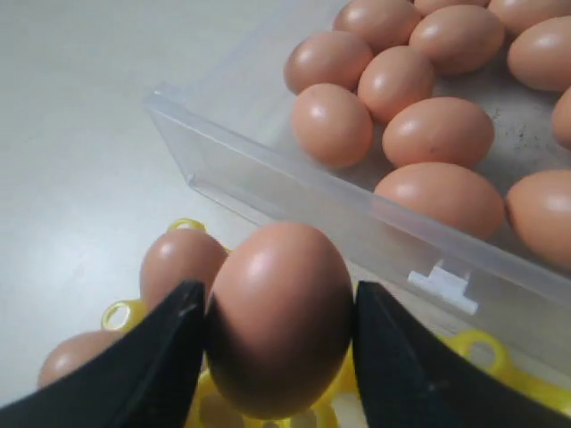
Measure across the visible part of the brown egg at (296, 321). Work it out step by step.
Actual span ≈ 3.7 cm
Opposite edges: (207, 316), (350, 325)
Span in pixels = sqrt((350 - 207)^2 + (325 - 316)^2) = 143 px
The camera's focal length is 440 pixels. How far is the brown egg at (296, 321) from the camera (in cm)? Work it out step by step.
Distance = focal length * actual span / span in pixels = 440 * 3.7 / 143 = 11.4 cm
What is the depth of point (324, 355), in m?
0.11
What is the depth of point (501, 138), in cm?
26.3
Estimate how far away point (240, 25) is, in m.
0.38
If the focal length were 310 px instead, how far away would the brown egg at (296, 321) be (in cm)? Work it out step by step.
Distance = focal length * actual span / span in pixels = 310 * 3.7 / 143 = 8.0 cm
